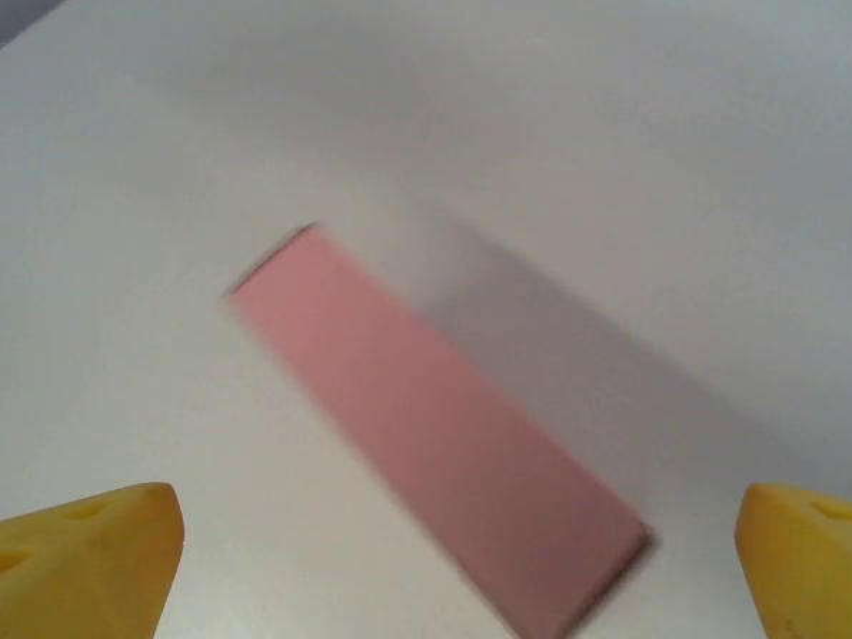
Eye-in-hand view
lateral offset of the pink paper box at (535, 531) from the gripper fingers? 19 mm to the right
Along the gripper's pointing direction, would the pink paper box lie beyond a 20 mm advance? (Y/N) Y
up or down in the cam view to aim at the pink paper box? Down
